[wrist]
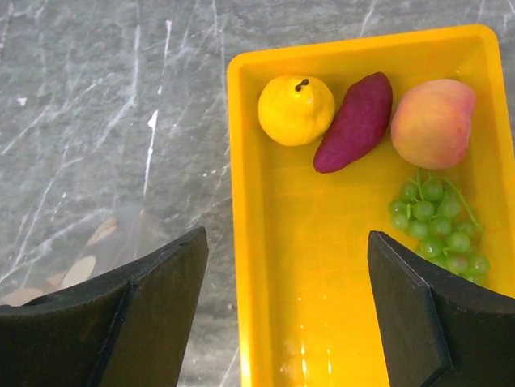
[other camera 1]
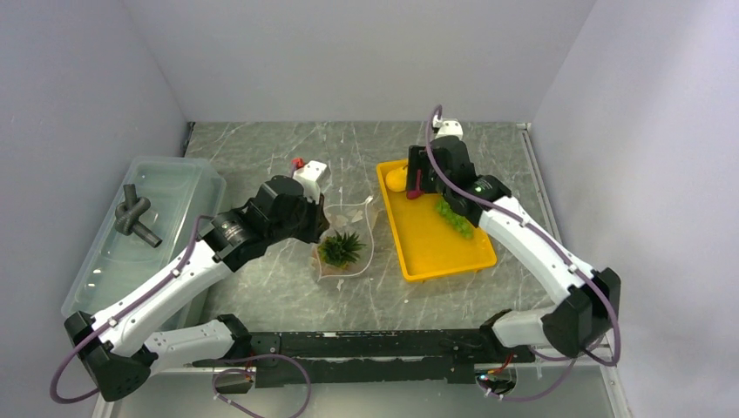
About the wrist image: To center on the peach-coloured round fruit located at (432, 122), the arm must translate right.
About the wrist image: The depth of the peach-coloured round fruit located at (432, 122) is 29 cm.
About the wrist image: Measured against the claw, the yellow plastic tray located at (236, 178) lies left.
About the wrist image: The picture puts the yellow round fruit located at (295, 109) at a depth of 31 cm.
